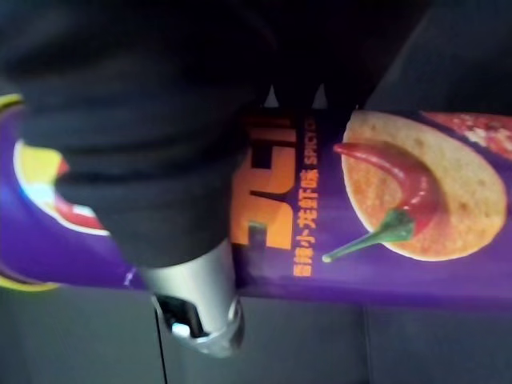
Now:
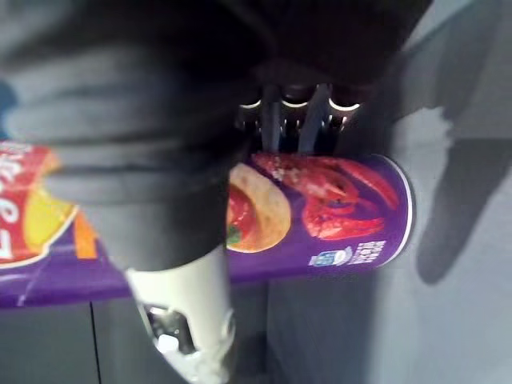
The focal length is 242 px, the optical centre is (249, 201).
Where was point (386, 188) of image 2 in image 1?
out of view
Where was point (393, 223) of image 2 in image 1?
out of view
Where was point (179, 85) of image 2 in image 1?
on the gripper
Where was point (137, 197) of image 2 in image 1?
moved
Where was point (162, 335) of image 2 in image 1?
on the gripper
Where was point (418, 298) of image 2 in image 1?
out of view
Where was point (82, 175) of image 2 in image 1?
moved
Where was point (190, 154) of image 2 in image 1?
on the gripper
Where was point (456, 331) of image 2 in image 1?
out of view
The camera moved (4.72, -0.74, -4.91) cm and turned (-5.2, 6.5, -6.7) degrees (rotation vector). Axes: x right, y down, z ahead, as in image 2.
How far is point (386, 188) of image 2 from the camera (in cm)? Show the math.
Same point in image 1: out of view, so can't triangulate
Depth ≈ 12.5 cm
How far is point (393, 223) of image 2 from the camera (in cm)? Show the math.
Same point in image 1: out of view, so can't triangulate
Depth ≈ 12.4 cm
